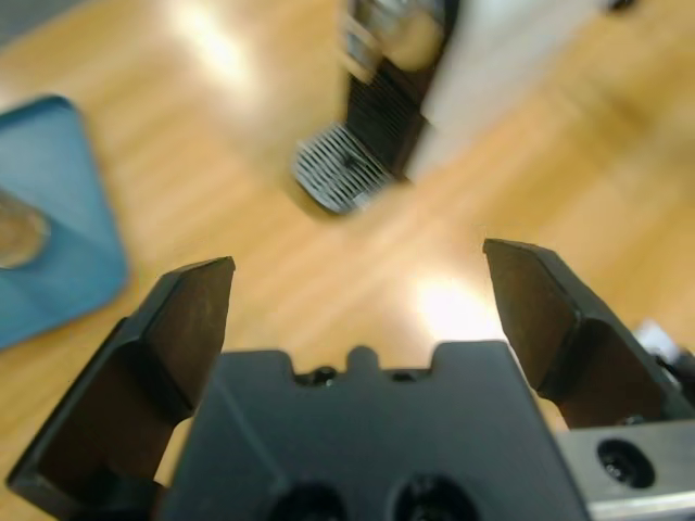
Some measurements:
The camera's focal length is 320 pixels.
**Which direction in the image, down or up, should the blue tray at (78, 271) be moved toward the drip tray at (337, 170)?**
Up.

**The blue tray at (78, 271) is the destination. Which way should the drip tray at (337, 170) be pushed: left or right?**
Left.

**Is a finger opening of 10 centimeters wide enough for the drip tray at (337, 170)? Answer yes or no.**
Yes.

